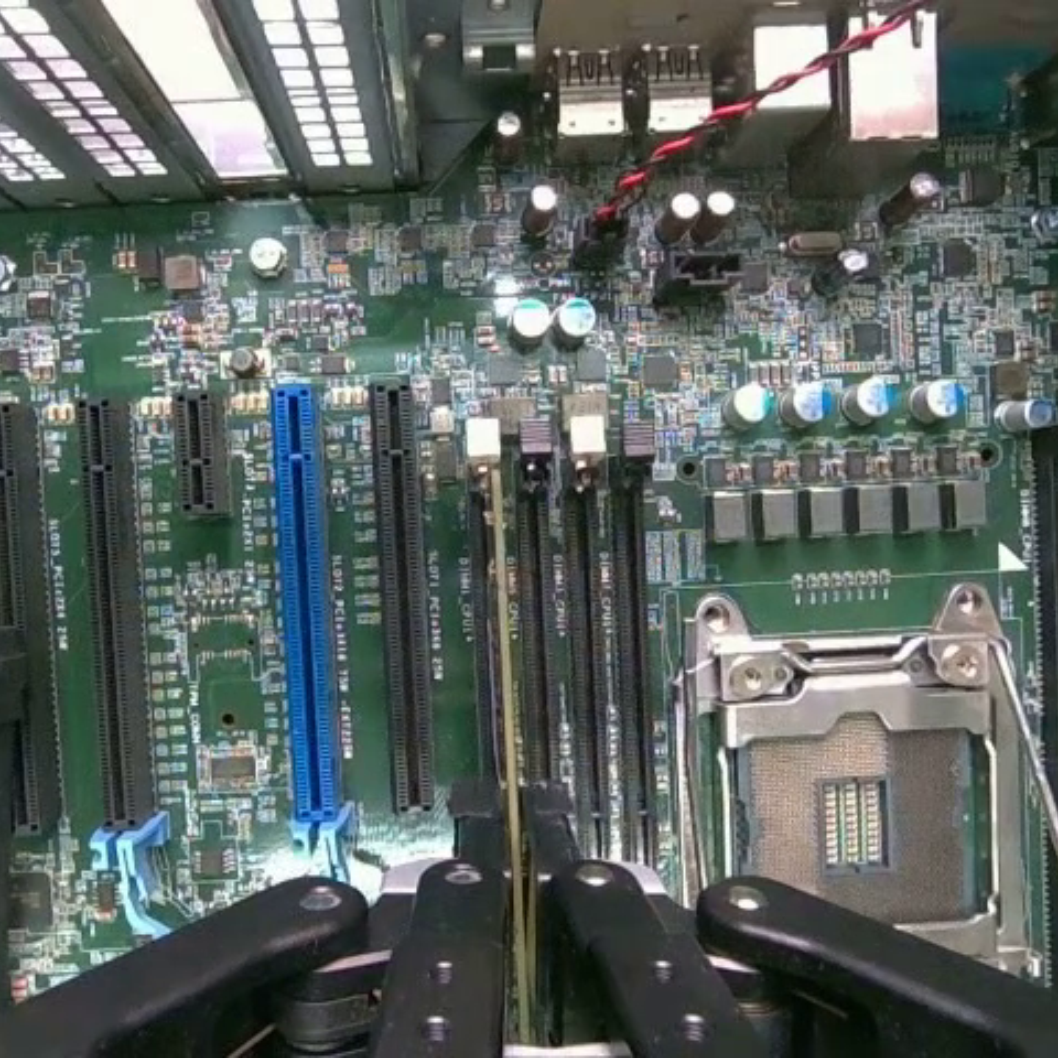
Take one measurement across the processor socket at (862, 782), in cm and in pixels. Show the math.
Real size ≈ 6.8 cm
Edges: (715, 793), (1022, 771)
Size in pixels = √((1022 − 715)² + (793 − 771)²) = 308 px
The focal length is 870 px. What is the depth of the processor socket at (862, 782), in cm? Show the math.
Depth = focal length × real size ÷ size in pixels = 870 × 6.8 ÷ 308 = 19.2 cm
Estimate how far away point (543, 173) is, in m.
0.188
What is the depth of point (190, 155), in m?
0.167
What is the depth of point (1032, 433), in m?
0.189
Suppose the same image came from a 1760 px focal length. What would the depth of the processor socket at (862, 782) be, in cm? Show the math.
Depth = focal length × real size ÷ size in pixels = 1760 × 6.8 ÷ 308 = 38.9 cm
